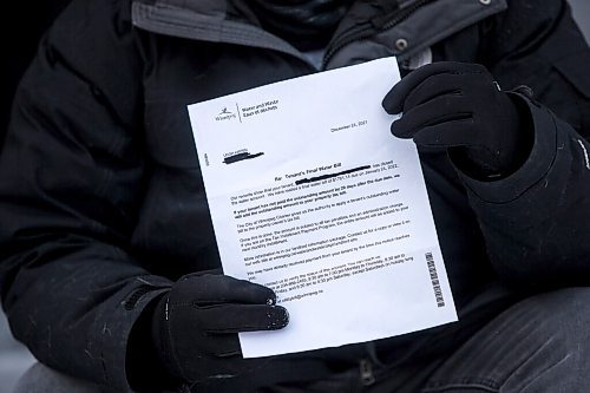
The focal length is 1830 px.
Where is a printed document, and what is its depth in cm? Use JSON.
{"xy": [323, 209], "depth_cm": 185.0}
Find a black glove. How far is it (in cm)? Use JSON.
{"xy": [460, 117], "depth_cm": 184.5}
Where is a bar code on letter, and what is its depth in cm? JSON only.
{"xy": [434, 280], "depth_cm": 186.1}
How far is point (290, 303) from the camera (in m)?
1.853
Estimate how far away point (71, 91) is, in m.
2.063
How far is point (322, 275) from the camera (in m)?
1.856
